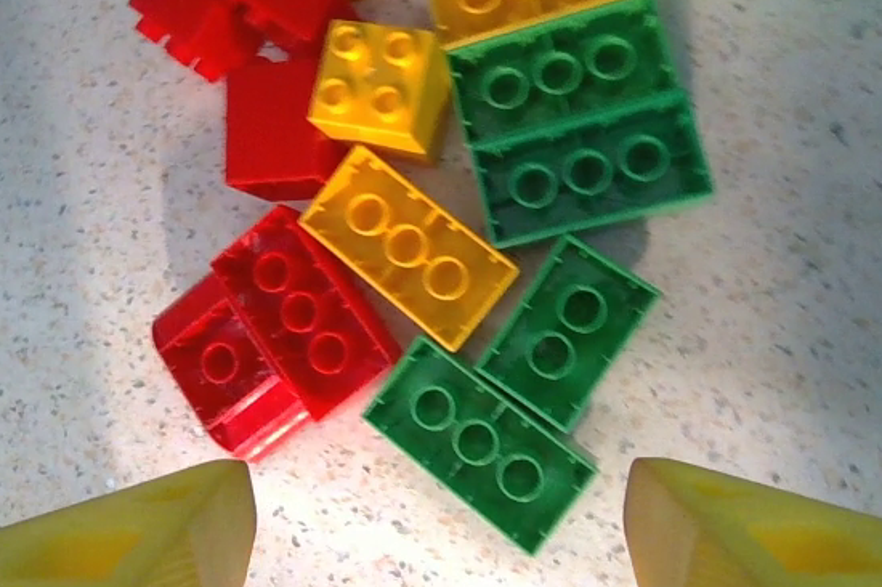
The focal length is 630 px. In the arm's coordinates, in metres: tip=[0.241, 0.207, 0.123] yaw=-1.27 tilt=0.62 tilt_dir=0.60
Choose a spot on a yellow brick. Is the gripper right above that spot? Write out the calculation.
Yellow brick: at (424, 260)
Where the gripper would land: (504, 416)
Error right in the picture ~ -0.024 m
Error up in the picture ~ 0.047 m
Picture right, in the arm's axes = (cos(yaw), sin(yaw)) = (cos(-1.27), sin(-1.27)) = (0.296, -0.955)
Picture up, in the arm's axes = (-sin(yaw), cos(yaw)) = (0.955, 0.296)
Move = error right * picture right + error up * picture up = -0.024 * (0.296, -0.955) + 0.047 * (0.955, 0.296) = (0.038, 0.037) m
Goal = tip + move = (0.241, 0.207) + (0.038, 0.037) = (0.279, 0.244) m
Distance to move = sqrt(0.038**2 + 0.037**2) = 0.053 m
Lined up (within 0.02 m)? 0.053 >= 0.02, so no
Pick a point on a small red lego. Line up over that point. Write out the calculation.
Small red lego: at (307, 316)
Where the gripper would land: (504, 416)
Error right in the picture ~ -0.063 m
Error up in the picture ~ 0.031 m
Picture right, in the arm's axes = (cos(yaw), sin(yaw)) = (cos(-1.27), sin(-1.27)) = (0.296, -0.955)
Picture up, in the arm's axes = (-sin(yaw), cos(yaw)) = (0.955, 0.296)
Move = error right * picture right + error up * picture up = -0.063 * (0.296, -0.955) + 0.031 * (0.955, 0.296) = (0.011, 0.069) m
Goal = tip + move = (0.241, 0.207) + (0.011, 0.069) = (0.252, 0.276) m
Distance to move = sqrt(0.011**2 + 0.069**2) = 0.070 m
Lined up already (within 0.02 m)? 0.070 >= 0.02, so no
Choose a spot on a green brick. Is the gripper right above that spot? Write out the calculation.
Green brick: at (453, 424)
Where the gripper would land: (504, 416)
Error right in the picture ~ -0.017 m
Error up in the picture ~ -0.003 m
Picture right, in the arm's axes = (cos(yaw), sin(yaw)) = (cos(-1.27), sin(-1.27)) = (0.296, -0.955)
Picture up, in the arm's axes = (-sin(yaw), cos(yaw)) = (0.955, 0.296)
Move = error right * picture right + error up * picture up = -0.017 * (0.296, -0.955) + (-0.003) * (0.955, 0.296) = (-0.008, 0.015) m
Goal = tip + move = (0.241, 0.207) + (-0.008, 0.015) = (0.233, 0.222) m
Distance to move = sqrt((-0.008)**2 + 0.015**2) = 0.017 m
Lined up (within 0.02 m)? 0.017 < 0.02, so yes
